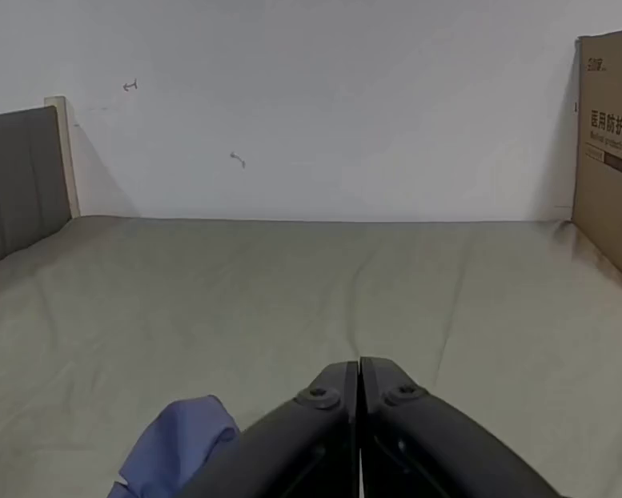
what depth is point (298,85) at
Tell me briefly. Roughly 112.1 cm from the viewpoint.
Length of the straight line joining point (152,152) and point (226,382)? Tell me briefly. roughly 88.6 cm
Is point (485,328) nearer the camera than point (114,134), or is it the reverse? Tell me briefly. Point (485,328) is in front.
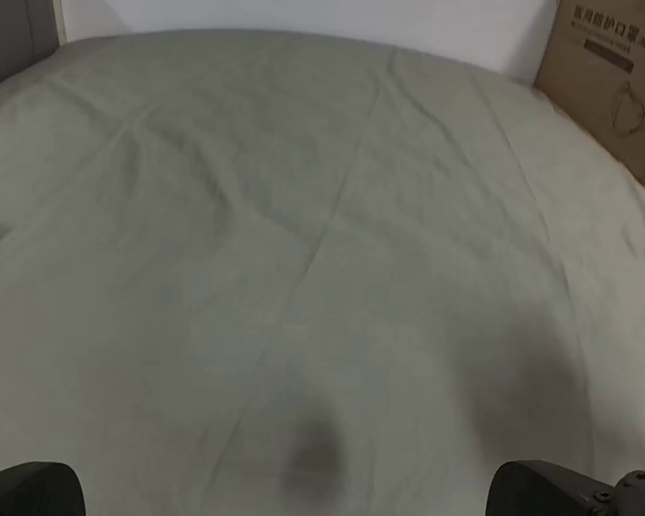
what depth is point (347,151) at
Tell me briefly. Roughly 39.7 cm from the viewpoint.
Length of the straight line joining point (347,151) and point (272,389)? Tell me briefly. roughly 28.5 cm
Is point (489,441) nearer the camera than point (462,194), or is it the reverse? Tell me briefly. Point (489,441) is in front.
